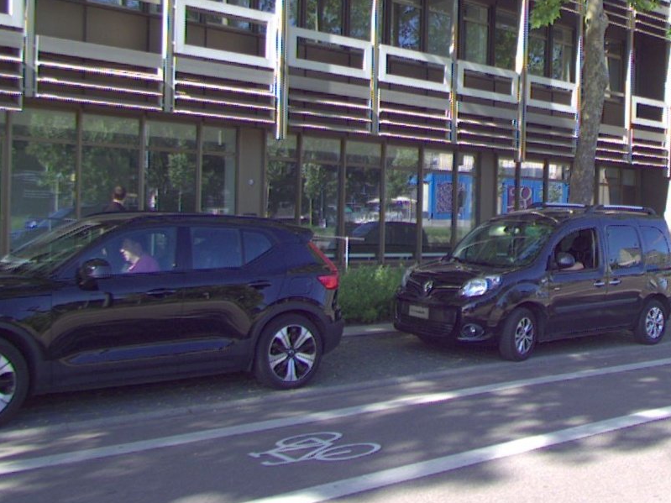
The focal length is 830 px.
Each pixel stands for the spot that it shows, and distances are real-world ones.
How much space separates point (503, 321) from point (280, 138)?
38.0ft

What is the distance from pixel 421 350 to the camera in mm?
10105

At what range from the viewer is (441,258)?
10.7 meters

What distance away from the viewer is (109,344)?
7079 mm

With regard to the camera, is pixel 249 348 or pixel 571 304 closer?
pixel 249 348

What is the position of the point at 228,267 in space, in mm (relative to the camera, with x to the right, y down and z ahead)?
(-948, 131, 7738)

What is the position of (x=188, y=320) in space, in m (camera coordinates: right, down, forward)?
(-1.27, 0.57, 7.52)

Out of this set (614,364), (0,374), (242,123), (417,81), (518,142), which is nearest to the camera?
(0,374)

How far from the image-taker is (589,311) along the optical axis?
10215mm

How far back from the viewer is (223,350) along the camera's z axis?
7.67 m

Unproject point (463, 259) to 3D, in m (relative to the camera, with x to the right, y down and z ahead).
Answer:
(1.62, 0.10, 10.37)

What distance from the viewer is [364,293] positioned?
12.1 metres

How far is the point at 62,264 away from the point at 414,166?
15.4 metres

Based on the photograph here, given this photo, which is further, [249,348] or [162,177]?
[162,177]

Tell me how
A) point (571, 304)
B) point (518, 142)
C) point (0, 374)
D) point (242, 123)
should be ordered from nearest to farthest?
1. point (0, 374)
2. point (571, 304)
3. point (242, 123)
4. point (518, 142)

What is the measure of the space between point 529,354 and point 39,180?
18149 millimetres

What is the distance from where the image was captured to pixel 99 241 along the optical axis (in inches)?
278

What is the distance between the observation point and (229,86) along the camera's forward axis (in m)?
17.1

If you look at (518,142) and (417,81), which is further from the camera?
(518,142)

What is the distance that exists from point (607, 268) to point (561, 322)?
1.06 m

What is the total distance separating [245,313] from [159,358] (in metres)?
0.85

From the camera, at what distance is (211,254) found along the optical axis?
28.7 ft

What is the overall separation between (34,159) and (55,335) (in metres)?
18.7
